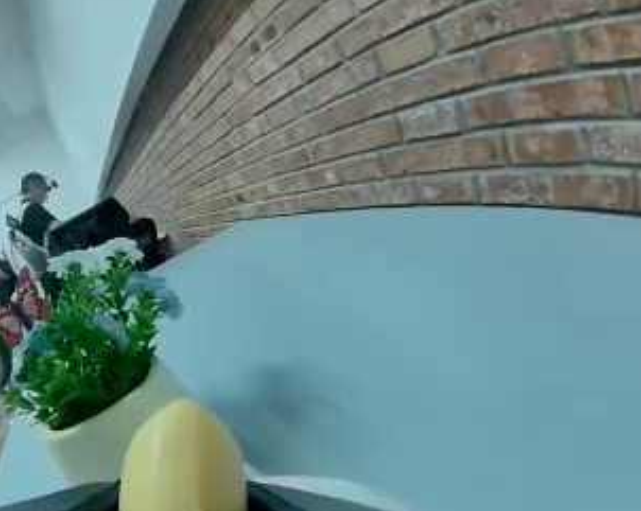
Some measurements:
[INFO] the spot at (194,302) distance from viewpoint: 22.1 inches
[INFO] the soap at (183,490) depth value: 2.5 inches
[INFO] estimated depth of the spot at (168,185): 65.0 inches
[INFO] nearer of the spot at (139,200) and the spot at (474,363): the spot at (474,363)
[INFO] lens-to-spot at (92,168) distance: 97.0 inches
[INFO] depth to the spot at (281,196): 38.6 inches
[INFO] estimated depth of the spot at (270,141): 35.2 inches
